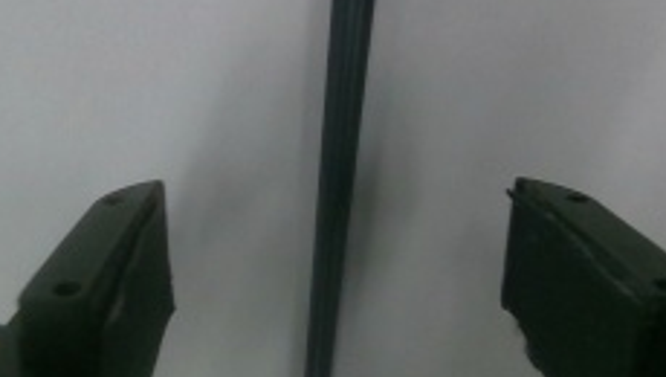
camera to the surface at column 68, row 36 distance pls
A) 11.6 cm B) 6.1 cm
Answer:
A
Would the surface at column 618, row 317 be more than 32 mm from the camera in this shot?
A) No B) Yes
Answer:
B
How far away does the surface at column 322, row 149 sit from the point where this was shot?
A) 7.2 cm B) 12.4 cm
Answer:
B
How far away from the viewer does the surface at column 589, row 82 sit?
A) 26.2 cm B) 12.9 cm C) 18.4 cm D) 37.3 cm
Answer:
B
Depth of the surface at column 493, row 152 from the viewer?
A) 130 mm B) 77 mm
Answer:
A
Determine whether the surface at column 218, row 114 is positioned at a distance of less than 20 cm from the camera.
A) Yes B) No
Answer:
A
